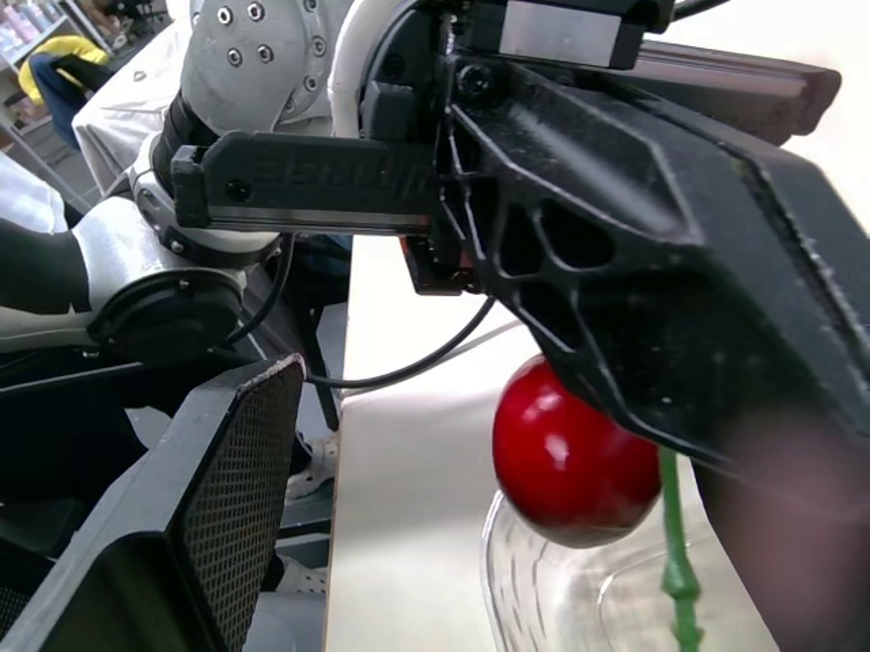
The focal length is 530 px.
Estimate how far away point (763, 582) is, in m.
0.066
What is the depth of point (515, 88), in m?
0.074
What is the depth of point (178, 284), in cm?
24.1
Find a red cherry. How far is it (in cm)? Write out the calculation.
Pixel: (578, 476)
Edge pixels: (497, 411), (639, 521)
Size in the image = sqrt((639 - 497)^2 + (521 - 411)^2) = 180 px
Actual size: about 2.9 cm
Depth = focal length * actual size / size in the image = 530 * 2.9 / 180 = 8.5 cm
